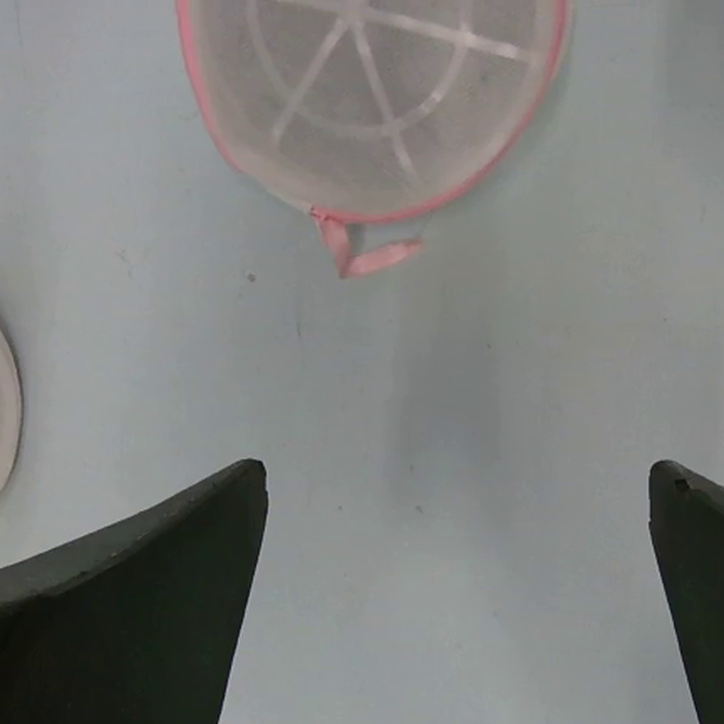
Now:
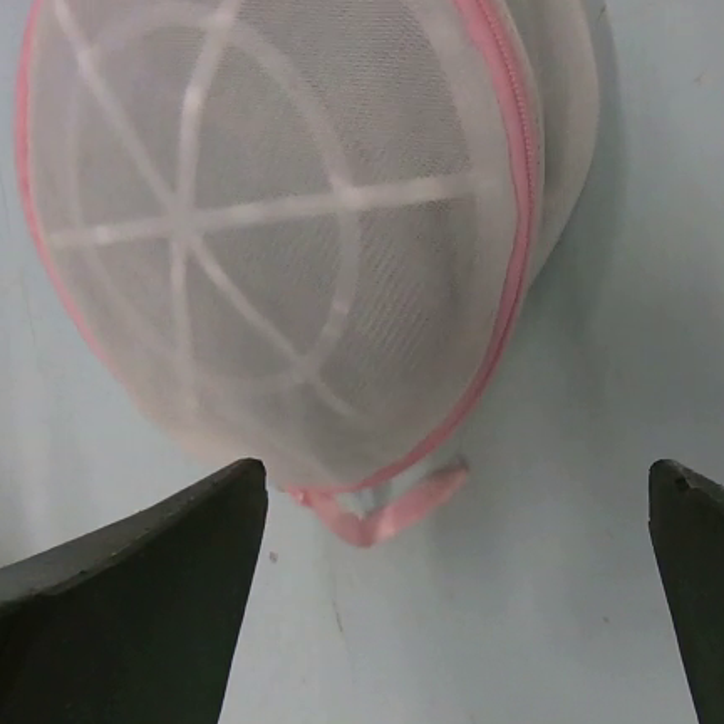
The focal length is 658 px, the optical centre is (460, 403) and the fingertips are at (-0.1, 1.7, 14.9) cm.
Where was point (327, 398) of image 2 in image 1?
[398, 150]
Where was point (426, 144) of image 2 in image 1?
[516, 26]
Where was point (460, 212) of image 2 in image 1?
[517, 70]
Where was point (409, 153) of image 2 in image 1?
[506, 27]
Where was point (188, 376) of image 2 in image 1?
[289, 112]
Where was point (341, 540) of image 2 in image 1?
[332, 263]
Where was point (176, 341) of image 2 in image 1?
[297, 86]
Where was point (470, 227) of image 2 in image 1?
[519, 82]
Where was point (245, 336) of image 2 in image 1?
[358, 96]
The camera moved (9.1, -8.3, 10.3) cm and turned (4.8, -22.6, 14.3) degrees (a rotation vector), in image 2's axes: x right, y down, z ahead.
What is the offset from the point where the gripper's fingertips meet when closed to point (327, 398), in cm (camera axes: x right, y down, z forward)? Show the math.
Same point in image 1: (398, 150)
Lens distortion: small
With the camera's turn undone = (398, 150) rotated by (-4.8, 22.6, -14.3) degrees = (604, 197)
Shift in x = 604 - 327 = 277 px
Pixels from centre = 604 - 460 = 144 px
Depth = (focal length * move right - pixels from centre * move ahead) / shift = (658 * 9.1 - 144 * 10.3) / 277 = (5987.8 - 1483.2) / 277 = 4504.6 / 277 = 16.3 cm
Right of the camera = (x - centre x) * depth / focal length = (327 - 460) * 16.3 / 658 = -3.3 cm
Down from the camera = (y - centre y) * depth / focal length = (398 - 403) * 16.3 / 658 = -0.1 cm
From the fingertips = (right, down, depth) - fingertips = (-3.3, -0.1, 16.3) - (-0.1, 1.7, 14.9) = (-3.2, -1.8, 1.4) cm
Is that point where the fingertips would close? no
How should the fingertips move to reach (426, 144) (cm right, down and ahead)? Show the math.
Same point in image 1: (516, 26)
Lens distortion: small
With the camera's turn undone = (516, 26) rotated by (-4.8, 22.6, -14.3) degrees = (691, 32)
Shift in x = 691 - 426 = 265 px
Pixels from centre = 691 - 460 = 231 px
Depth = (focal length * move right - pixels from centre * move ahead) / shift = (658 * 9.1 - 231 * 10.3) / 265 = (5987.8 - 2379.3) / 265 = 3608.5 / 265 = 13.6 cm
Right of the camera = (x - centre x) * depth / focal length = (426 - 460) * 13.6 / 658 = -0.7 cm
Down from the camera = (y - centre y) * depth / focal length = (144 - 403) * 13.6 / 658 = -5.4 cm
From the fingertips = (right, down, depth) - fingertips = (-0.7, -5.4, 13.6) - (-0.1, 1.7, 14.9) = (-0.6, -7.1, -1.3) cm
Is that point where the fingertips would close? no
